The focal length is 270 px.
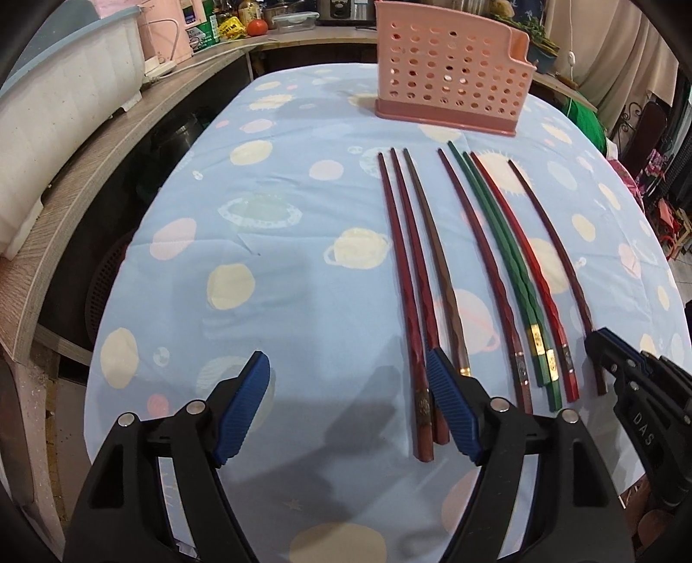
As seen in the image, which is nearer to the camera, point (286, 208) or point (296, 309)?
point (296, 309)

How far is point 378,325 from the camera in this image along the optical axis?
14.9 centimetres

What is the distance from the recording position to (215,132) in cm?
27.3

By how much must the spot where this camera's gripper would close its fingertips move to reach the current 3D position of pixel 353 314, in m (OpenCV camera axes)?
(0.004, -0.016, 0.022)

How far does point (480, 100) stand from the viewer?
22.2 centimetres

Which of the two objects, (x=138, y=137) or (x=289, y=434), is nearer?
(x=289, y=434)

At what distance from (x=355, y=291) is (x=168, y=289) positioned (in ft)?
0.445

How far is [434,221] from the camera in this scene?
18.5 cm

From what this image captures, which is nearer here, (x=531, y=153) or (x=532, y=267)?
(x=532, y=267)

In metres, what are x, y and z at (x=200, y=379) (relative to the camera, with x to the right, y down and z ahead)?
(-0.087, 0.059, 0.134)

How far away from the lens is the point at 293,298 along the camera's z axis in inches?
6.24

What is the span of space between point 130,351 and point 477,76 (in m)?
0.404

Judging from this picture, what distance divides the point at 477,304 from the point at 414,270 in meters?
0.047

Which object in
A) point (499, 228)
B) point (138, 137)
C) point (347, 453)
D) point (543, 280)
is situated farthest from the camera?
point (138, 137)

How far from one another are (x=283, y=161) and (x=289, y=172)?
20 millimetres

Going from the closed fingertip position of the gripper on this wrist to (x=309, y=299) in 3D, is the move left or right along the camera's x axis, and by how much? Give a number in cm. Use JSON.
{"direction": "left", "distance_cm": 2.2}

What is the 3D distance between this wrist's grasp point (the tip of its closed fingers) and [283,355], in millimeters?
37

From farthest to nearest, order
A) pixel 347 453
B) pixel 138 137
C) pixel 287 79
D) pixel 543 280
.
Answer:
pixel 287 79 > pixel 138 137 > pixel 543 280 > pixel 347 453

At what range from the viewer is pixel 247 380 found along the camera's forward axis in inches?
3.51

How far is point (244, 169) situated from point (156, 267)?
12.1 cm

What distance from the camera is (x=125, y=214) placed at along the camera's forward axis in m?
0.468

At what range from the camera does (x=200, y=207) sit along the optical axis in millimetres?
202

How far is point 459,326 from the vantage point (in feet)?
0.472

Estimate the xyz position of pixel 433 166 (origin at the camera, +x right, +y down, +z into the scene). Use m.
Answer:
(0.079, -0.104, 0.218)

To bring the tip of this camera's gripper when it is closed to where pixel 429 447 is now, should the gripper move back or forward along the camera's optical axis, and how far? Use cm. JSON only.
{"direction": "back", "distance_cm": 1.9}

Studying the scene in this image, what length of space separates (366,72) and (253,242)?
402mm

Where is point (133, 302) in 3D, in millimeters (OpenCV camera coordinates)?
(-167, 16, 159)
